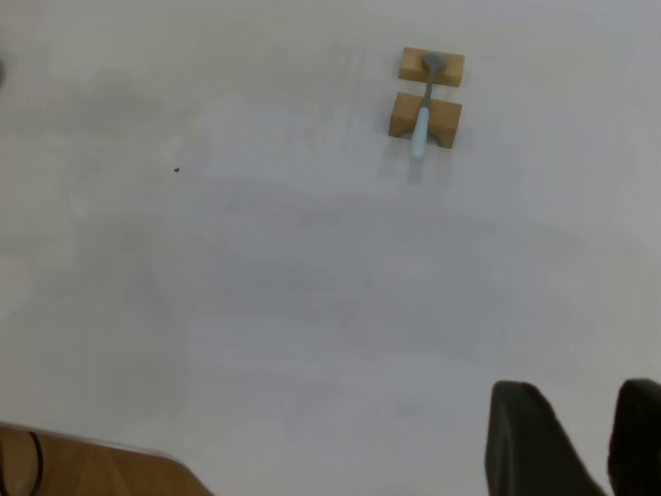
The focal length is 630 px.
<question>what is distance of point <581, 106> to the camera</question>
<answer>~0.597 m</answer>
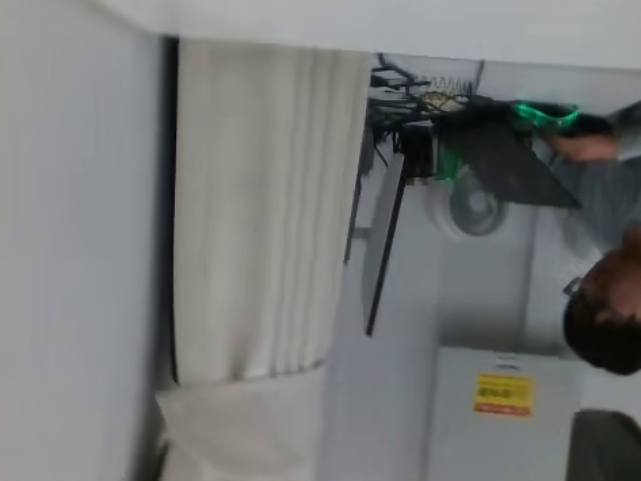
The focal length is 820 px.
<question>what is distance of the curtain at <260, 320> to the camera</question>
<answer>~0.832 m</answer>
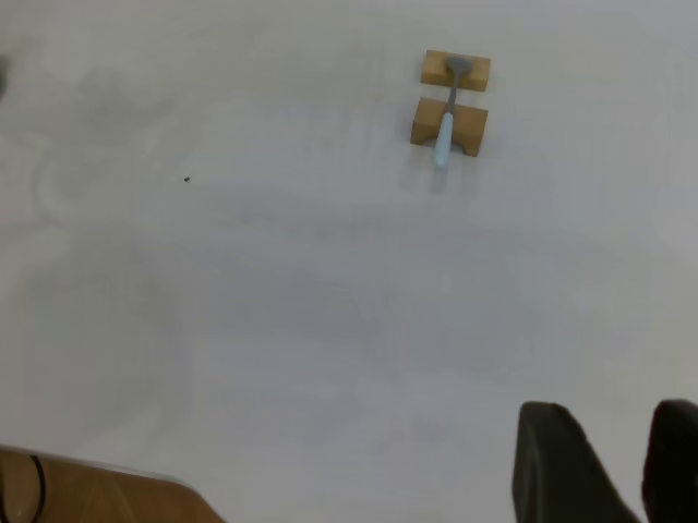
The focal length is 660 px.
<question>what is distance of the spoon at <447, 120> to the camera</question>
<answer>~0.540 m</answer>
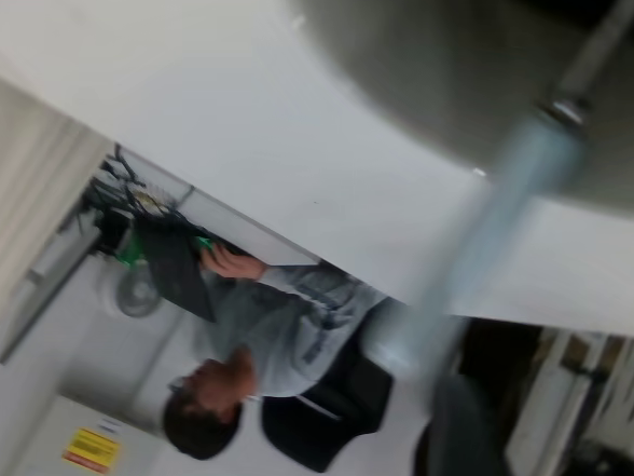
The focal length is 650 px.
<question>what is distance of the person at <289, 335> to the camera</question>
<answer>~1.892 m</answer>
